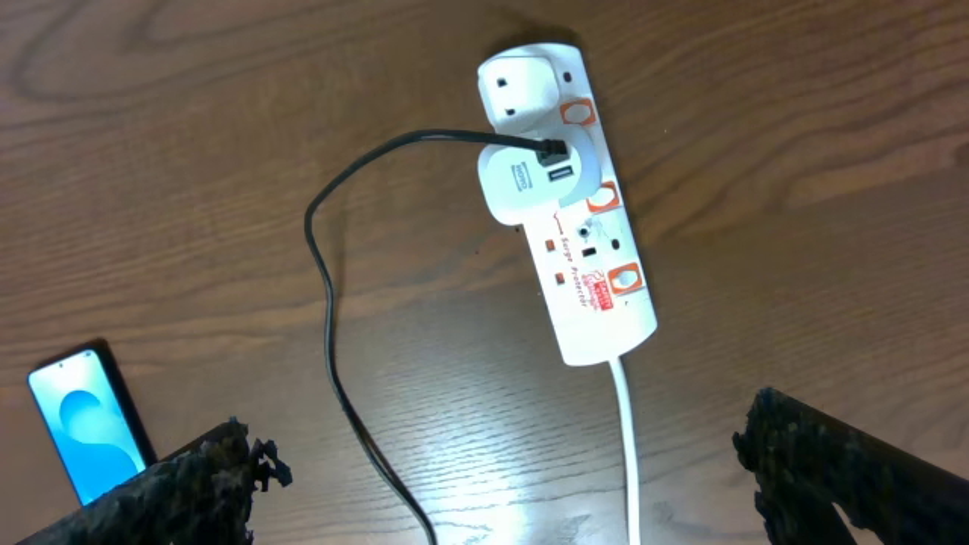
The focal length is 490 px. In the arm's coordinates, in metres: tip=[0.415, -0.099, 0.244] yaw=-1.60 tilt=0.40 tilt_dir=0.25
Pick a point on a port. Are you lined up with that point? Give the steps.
Port: pixel (560, 173)
Where the gripper would land: (523, 303)
Gap right in the picture ≈ 0.023 m
Gap up in the picture ≈ 0.082 m
Picture right, in the arm's axes = (cos(yaw), sin(yaw)) = (cos(-1.60), sin(-1.60)) = (-0.029, -1.000)
Picture up, in the arm's axes = (-sin(yaw), cos(yaw)) = (1.000, -0.029)
Move = gap right · picture right + gap up · picture up = 0.023 · (-0.029, -1.000) + 0.082 · (1.000, -0.029) = (0.081, -0.025) m
Goal = tip + move = (0.415, -0.099) + (0.081, -0.025) = (0.496, -0.124) m
Distance to move = √(0.081² + (-0.025)²) = 0.085 m
Lined up (within 0.02 m)? 0.085 ≥ 0.02, so no
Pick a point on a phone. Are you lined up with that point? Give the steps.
Phone: pixel (79, 391)
Where the gripper would land: (523, 303)
Gap right in the picture ≈ -0.352 m
Gap up in the picture ≈ -0.076 m
Picture right, in the arm's axes = (cos(yaw), sin(yaw)) = (cos(-1.60), sin(-1.60)) = (-0.029, -1.000)
Picture up, in the arm's axes = (-sin(yaw), cos(yaw)) = (1.000, -0.029)
Move = gap right · picture right + gap up · picture up = -0.352 · (-0.029, -1.000) + (-0.076) · (1.000, -0.029) = (-0.066, 0.354) m
Goal = tip + move = (0.415, -0.099) + (-0.066, 0.354) = (0.349, 0.255) m
Distance to move = √((-0.066)² + 0.354²) = 0.360 m
Lined up (within 0.02 m)? 0.360 ≥ 0.02, so no
